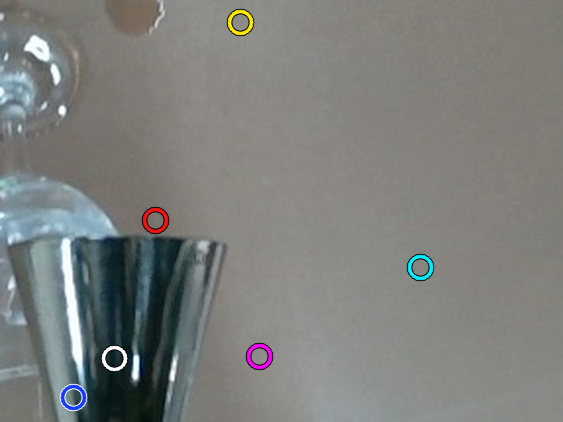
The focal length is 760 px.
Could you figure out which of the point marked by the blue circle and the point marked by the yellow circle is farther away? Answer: point marked by the yellow circle
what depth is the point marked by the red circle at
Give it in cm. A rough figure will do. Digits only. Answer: 44
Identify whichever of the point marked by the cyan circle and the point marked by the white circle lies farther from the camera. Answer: point marked by the cyan circle
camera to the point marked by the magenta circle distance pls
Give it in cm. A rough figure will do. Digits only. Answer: 56
